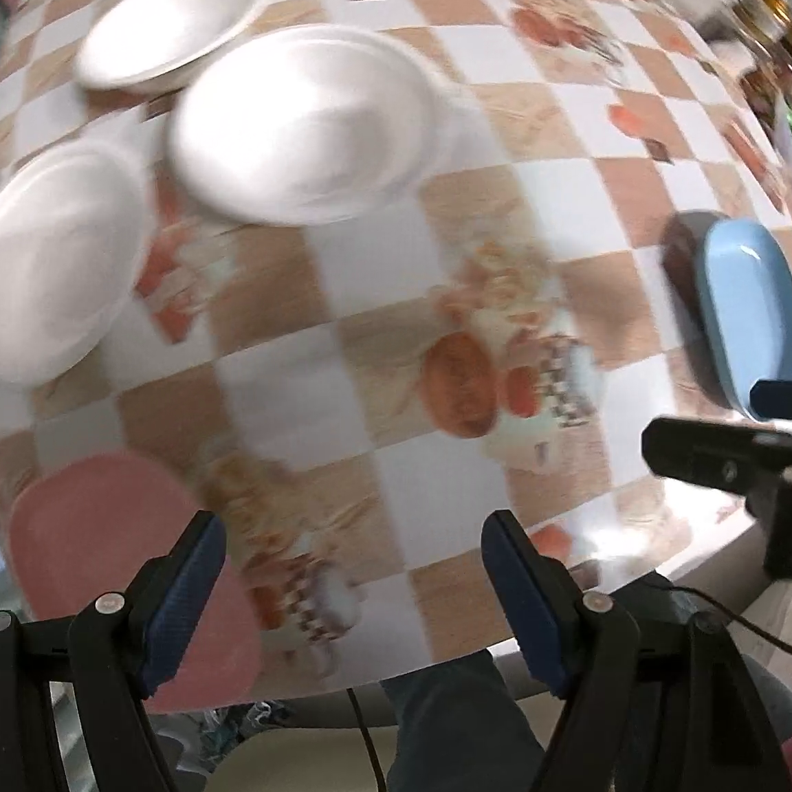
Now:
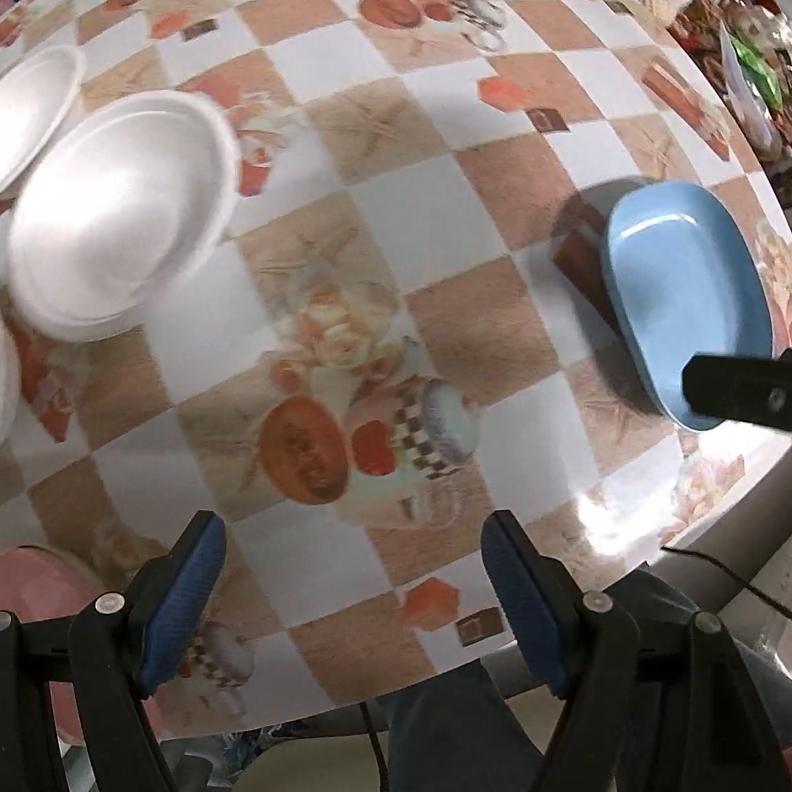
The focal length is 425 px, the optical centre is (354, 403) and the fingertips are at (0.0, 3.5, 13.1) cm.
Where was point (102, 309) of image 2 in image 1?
[281, 207]
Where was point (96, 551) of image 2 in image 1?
[195, 474]
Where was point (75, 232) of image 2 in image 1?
[266, 126]
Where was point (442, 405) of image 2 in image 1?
[578, 363]
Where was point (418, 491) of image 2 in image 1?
[551, 437]
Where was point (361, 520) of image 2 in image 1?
[501, 458]
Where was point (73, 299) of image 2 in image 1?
[252, 188]
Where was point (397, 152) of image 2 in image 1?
[549, 145]
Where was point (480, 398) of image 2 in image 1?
[606, 362]
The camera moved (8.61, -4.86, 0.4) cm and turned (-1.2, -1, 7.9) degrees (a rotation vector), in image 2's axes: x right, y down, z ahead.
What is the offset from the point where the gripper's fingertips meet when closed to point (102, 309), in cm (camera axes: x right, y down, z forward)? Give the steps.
Same point in image 1: (281, 207)
Lens distortion: too large to triangulate
Depth ~ 20.2 cm
Right of the camera ~ -14.0 cm
Down from the camera ~ -5.2 cm
Offset = (right, down, depth) - fingertips = (-14.0, -5.2, 20.2) - (0.0, 3.5, 13.1) = (-14.0, -8.7, 7.1) cm
Between the fingers? no
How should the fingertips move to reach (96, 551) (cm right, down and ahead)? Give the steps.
Same point in image 1: (195, 474)
Lens distortion: too large to triangulate
Depth ~ 22.5 cm
Right of the camera ~ -16.6 cm
Down from the camera ~ 9.6 cm
Offset = (right, down, depth) - fingertips = (-16.6, 9.6, 22.5) - (0.0, 3.5, 13.1) = (-16.6, 6.1, 9.4) cm
Between the fingers? no
